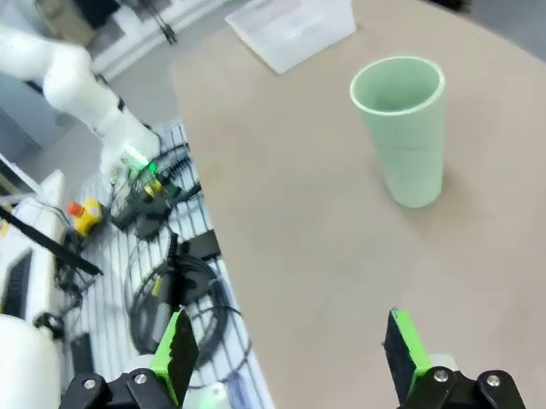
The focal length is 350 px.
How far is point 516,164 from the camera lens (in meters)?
0.360

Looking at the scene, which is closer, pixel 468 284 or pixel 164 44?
pixel 468 284

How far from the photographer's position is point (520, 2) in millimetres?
1721

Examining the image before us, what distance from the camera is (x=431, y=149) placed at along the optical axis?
0.305m

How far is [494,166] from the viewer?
1.222 ft

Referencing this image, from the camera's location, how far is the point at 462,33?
0.528 metres

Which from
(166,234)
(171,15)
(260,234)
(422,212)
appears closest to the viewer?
(422,212)

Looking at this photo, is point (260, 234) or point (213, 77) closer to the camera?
point (260, 234)

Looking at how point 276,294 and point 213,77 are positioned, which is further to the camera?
point 213,77

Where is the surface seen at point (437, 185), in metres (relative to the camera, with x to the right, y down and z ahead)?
(0.183, -0.022, 0.365)

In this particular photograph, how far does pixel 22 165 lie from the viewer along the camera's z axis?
376.4 cm

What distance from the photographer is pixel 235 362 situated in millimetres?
524

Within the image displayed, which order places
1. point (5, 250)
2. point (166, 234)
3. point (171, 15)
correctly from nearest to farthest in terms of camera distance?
point (166, 234), point (5, 250), point (171, 15)

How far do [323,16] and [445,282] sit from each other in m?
0.530

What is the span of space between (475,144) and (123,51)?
4.112 m

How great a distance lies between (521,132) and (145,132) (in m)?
0.868

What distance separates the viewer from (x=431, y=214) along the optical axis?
37.8 cm

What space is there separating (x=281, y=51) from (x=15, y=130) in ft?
15.135

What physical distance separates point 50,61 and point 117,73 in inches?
140.15

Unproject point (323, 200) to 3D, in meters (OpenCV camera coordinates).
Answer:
(0.065, -0.005, 0.454)

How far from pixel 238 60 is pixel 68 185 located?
8.440 feet

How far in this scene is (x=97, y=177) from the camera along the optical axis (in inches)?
41.50

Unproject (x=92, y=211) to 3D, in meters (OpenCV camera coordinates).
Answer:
(-0.471, 0.016, 0.842)
